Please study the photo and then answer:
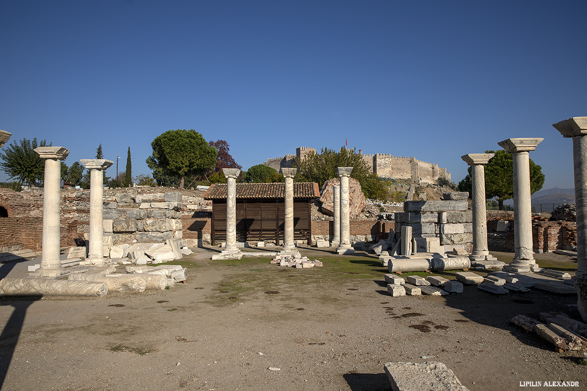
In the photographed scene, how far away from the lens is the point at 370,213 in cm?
2780

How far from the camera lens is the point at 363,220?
20922 mm

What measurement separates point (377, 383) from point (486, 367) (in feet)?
5.17

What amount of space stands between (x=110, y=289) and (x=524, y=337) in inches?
363

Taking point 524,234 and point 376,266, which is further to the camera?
point 376,266

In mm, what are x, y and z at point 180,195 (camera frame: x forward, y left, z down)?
(17719, 5964, 0)

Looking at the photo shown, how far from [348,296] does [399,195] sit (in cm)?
4639

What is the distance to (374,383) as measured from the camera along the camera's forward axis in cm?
409

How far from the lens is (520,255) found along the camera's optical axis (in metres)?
10.7

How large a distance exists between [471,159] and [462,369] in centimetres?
1068

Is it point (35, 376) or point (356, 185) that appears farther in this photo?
point (356, 185)

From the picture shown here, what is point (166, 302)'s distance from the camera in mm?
8148

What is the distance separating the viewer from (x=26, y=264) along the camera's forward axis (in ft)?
46.2

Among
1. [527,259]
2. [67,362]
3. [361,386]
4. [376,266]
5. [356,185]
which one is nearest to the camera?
[361,386]

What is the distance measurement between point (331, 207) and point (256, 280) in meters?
17.1

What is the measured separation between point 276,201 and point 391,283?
47.7 feet

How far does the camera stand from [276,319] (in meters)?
6.70

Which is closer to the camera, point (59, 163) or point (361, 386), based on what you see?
point (361, 386)

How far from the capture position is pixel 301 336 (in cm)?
574

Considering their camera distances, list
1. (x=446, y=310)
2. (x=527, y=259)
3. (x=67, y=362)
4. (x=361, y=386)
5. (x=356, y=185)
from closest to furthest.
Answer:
(x=361, y=386), (x=67, y=362), (x=446, y=310), (x=527, y=259), (x=356, y=185)

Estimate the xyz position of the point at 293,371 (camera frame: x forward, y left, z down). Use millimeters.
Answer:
(4465, 3, 2353)

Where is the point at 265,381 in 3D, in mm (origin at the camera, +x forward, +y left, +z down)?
(4195, 347, 2335)

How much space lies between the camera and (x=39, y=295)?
8523 mm
